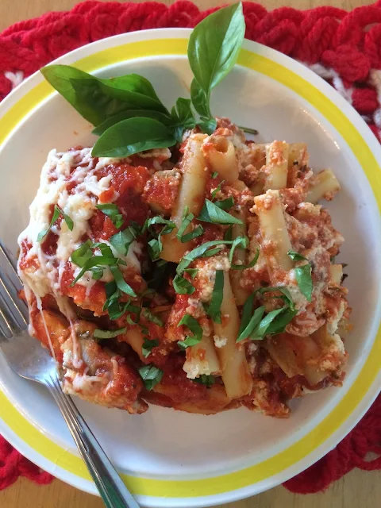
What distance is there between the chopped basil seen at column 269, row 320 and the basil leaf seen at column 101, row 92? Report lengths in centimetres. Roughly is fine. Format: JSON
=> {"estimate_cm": 14}
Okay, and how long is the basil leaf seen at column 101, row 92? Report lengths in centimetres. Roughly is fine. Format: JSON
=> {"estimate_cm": 6}
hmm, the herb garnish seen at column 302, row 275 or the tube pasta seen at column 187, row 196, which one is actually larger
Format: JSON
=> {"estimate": "tube pasta"}
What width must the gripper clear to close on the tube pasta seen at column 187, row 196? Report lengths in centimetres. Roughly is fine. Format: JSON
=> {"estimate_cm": 1}
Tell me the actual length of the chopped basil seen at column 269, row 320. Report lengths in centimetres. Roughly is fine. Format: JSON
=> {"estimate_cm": 3}
